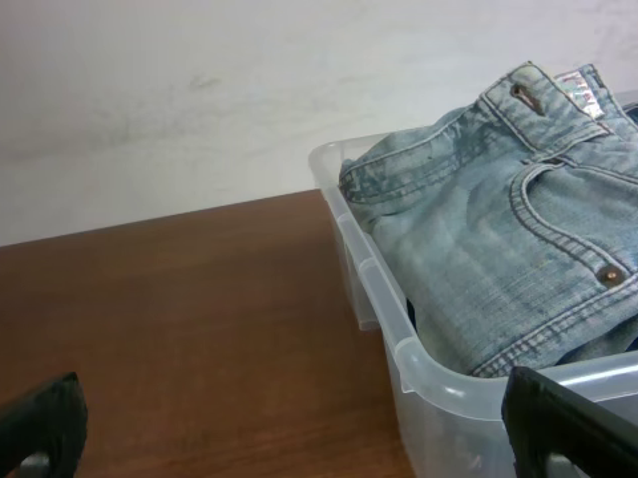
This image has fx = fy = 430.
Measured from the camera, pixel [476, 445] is 167 mm away.
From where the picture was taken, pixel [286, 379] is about 329 mm away.
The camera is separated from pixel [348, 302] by 402 mm.
